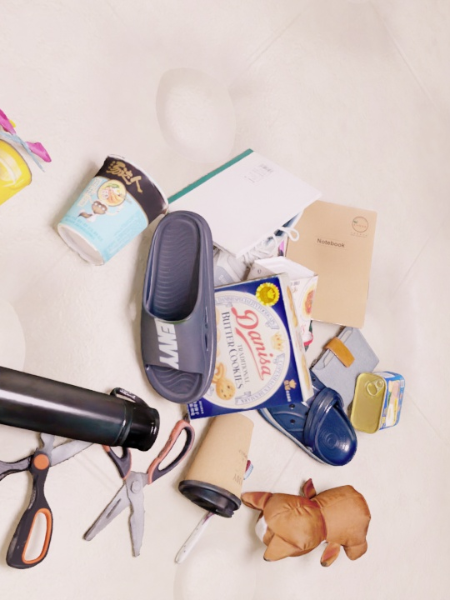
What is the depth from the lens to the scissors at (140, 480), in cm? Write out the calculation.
Opposite edges: (193, 428), (132, 554)
Actual size parallel to the image plane ≈ 19.4 cm
Size in pixels = √((193 - 132)² + (554 - 428)²) = 140 px
Focal length ≈ 760 px
Depth = focal length · actual size / size in pixels = 760 · 19.4 / 140 = 105.3 cm
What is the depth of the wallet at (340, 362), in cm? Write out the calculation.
Opposite edges: (362, 333), (325, 386)
Actual size parallel to the image plane ≈ 11.0 cm
Size in pixels = √((362 - 325)² + (386 - 333)²) = 65 px
Depth = focal length · actual size / size in pixels = 760 · 11.0 / 65 = 128.6 cm
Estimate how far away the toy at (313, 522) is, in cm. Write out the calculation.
Opposite edges: (243, 502), (367, 503)
Actual size parallel to the image plane ≈ 19.3 cm
Size in pixels = √((367 - 243)² + (503 - 502)²) = 124 px
Depth = focal length · actual size / size in pixels = 760 · 19.3 / 124 = 118.3 cm
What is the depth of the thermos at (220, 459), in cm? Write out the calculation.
Opposite edges: (243, 414), (203, 508)
Actual size parallel to the image plane ≈ 14.7 cm
Size in pixels = √((243 - 203)² + (508 - 414)²) = 102 px
Depth = focal length · actual size / size in pixels = 760 · 14.7 / 102 = 109.5 cm
